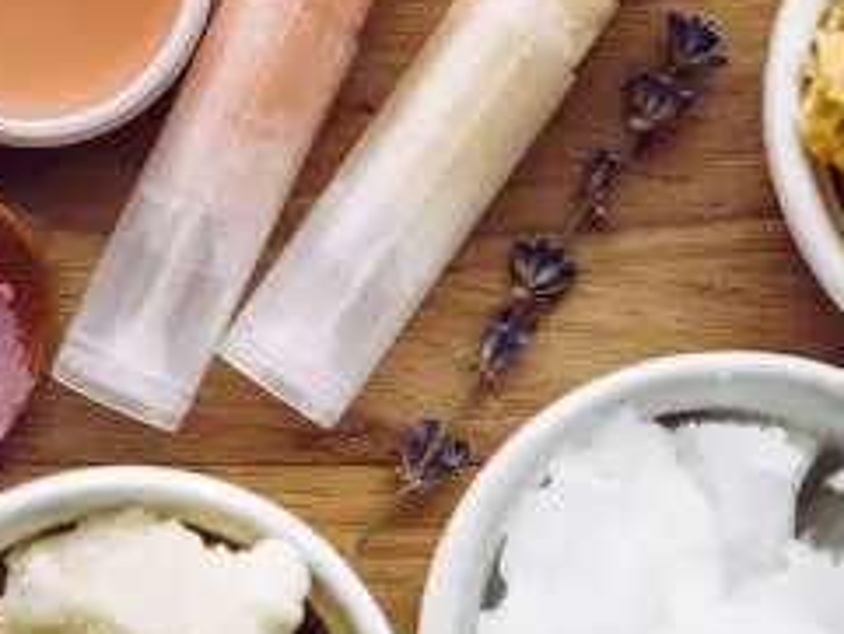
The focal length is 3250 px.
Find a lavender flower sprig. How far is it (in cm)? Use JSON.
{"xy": [555, 257], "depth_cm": 39.3}
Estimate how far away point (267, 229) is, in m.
0.396
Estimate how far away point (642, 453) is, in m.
0.369
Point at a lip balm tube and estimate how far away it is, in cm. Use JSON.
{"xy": [236, 134], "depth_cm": 39.2}
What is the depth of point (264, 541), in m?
0.365
